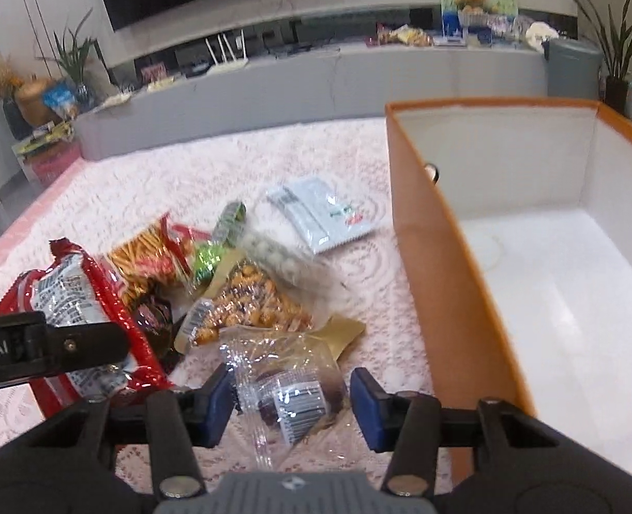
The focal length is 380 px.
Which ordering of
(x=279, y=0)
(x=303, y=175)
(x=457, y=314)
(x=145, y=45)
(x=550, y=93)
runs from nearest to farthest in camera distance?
(x=457, y=314)
(x=303, y=175)
(x=550, y=93)
(x=279, y=0)
(x=145, y=45)

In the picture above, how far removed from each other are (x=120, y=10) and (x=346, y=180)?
188.1 cm

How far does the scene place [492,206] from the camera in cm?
33.4

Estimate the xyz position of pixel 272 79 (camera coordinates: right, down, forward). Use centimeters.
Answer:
(-18.2, -77.9, 157.4)

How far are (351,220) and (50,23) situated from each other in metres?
2.425

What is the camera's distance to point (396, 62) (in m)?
1.451

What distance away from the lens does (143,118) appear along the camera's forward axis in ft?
5.712

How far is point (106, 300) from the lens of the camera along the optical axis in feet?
0.514

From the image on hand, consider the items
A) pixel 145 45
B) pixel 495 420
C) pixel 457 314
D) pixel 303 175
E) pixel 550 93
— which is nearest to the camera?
pixel 495 420

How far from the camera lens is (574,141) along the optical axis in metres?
0.286

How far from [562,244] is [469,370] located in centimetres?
22.4

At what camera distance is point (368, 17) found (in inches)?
62.54

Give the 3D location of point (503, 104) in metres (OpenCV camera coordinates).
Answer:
(0.152, -0.125, 0.272)

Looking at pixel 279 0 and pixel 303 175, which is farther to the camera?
pixel 279 0

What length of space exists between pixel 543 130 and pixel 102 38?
224.6 cm

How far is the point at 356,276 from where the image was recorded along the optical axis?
1.010ft

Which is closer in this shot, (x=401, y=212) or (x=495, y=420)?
(x=495, y=420)

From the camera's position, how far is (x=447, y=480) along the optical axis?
174mm

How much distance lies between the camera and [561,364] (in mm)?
214

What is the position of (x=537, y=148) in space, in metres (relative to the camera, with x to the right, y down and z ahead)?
(0.196, -0.098, 0.295)

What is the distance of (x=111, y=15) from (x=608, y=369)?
7.313 ft

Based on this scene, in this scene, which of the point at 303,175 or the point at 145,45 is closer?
the point at 303,175

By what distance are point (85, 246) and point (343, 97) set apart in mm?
1408
